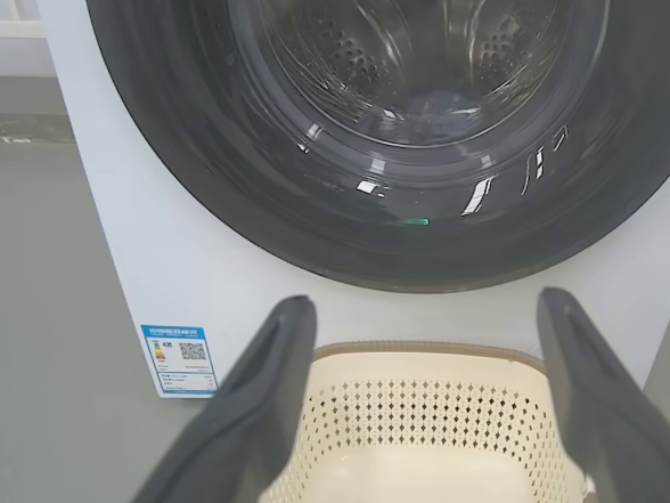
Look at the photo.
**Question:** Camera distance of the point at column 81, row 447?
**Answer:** Somewhere near 66.3 centimeters.

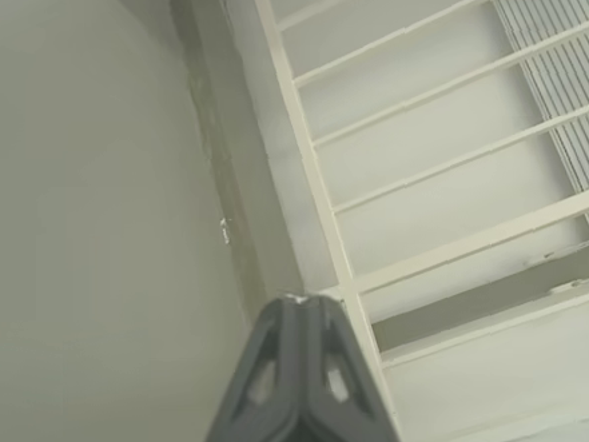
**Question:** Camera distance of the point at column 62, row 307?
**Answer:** Somewhere near 84.8 centimeters.

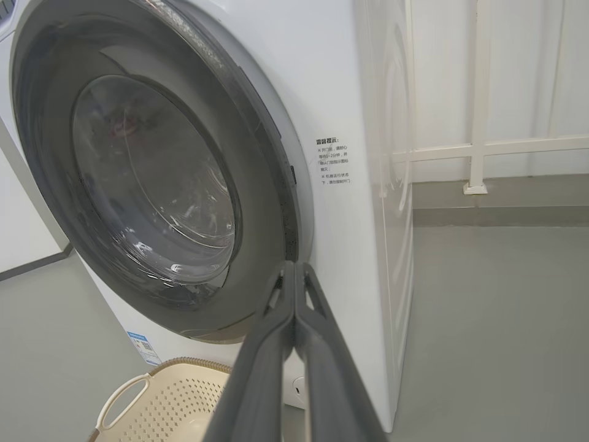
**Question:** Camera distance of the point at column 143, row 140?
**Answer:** Somewhere near 42.5 centimeters.

